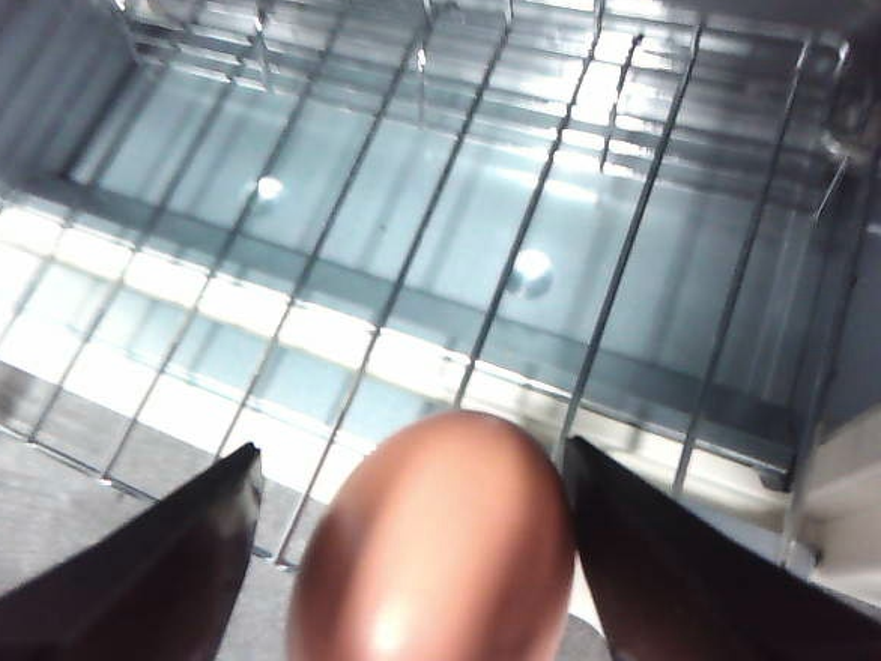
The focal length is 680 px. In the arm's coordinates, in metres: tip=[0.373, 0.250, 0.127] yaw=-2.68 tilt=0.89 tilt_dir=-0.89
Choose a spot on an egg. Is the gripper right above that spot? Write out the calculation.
Egg: at (432, 541)
Spot straight below the gripper: (417, 461)
Offset right in the picture ≈ 0.007 m
Offset up in the picture ≈ -0.017 m
Picture right, in the arm's axes = (cos(yaw), sin(yaw)) = (cos(-2.68), sin(-2.68)) = (-0.895, -0.445)
Picture up, in the arm's axes = (-sin(yaw), cos(yaw)) = (0.445, -0.895)
Move = offset right · picture right + offset up · picture up = 0.007 · (-0.895, -0.445) + (-0.017) · (0.445, -0.895) = (-0.014, 0.012) m
New position = tip + move = (0.373, 0.250) + (-0.014, 0.012) = (0.359, 0.262) m
Length of the move = √((-0.014)² + 0.012²) = 0.018 m
Lined up (within 0.02 m)? 0.018 < 0.02, so yes
